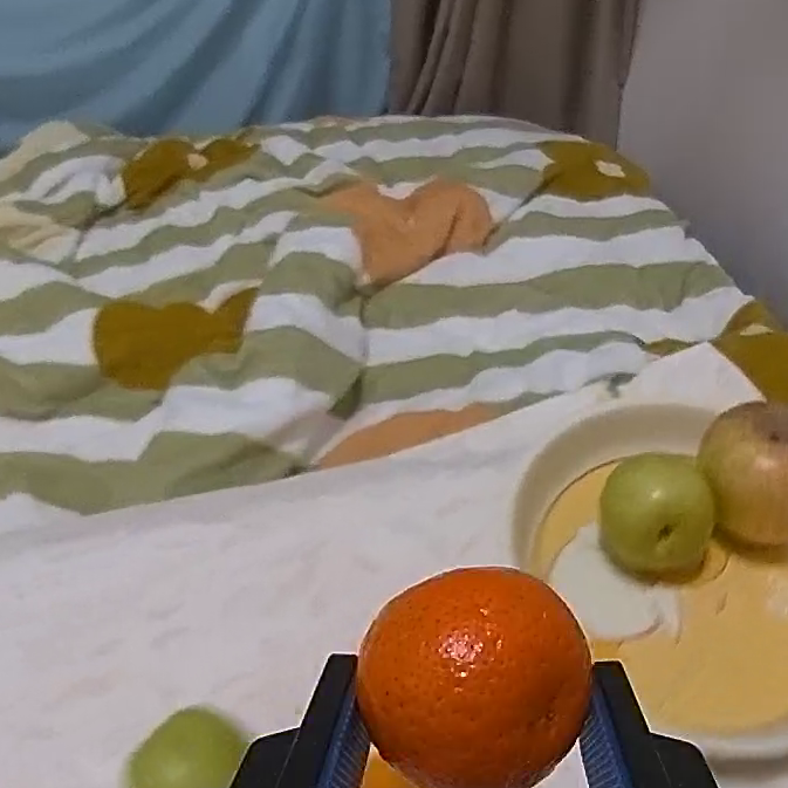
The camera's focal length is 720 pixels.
After turning this image 90 degrees to the left, is the green apple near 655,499 in the bottom or top half? Answer: top
Tapping the bowl near 609,434 on its left edge sends it which way, away from the centre or toward the centre of the image? Answer: away from the centre
If the dimpled orange mandarin near 472,663 is tapped gently on its right side as the camera sees it, so it shifts a bit, are the green apple and the dimpled orange mandarin near 472,663 further apart or closer together afterwards? Answer: further apart
